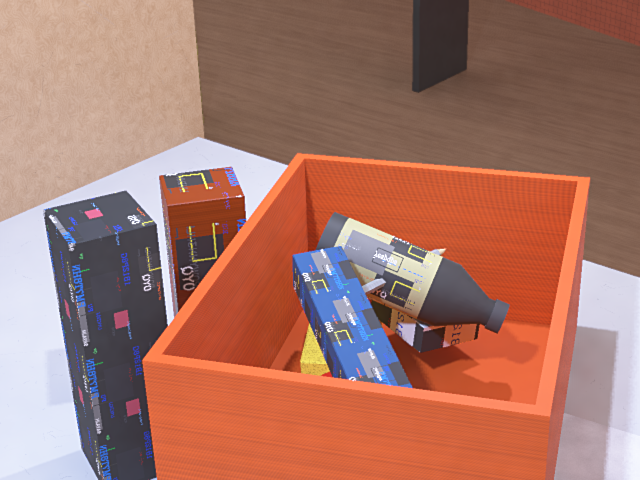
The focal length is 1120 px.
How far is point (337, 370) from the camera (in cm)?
91.2
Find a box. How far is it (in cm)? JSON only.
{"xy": [109, 325], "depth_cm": 89.5}
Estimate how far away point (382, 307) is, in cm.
111.9
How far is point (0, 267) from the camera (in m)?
1.332
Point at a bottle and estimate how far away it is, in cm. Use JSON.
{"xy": [413, 277], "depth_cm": 103.1}
